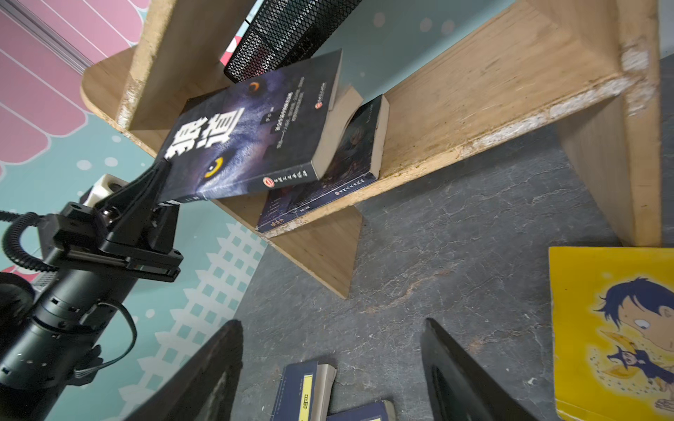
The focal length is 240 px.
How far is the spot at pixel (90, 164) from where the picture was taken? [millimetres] approx. 653 millimetres
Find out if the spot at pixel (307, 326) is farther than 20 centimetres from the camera yes
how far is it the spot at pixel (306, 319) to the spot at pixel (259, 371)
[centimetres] approx. 14.6 centimetres
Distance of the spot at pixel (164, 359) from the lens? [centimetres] approx. 65.2 centimetres
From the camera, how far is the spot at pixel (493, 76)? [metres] approx. 0.209 metres
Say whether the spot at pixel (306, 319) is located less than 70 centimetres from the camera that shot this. yes
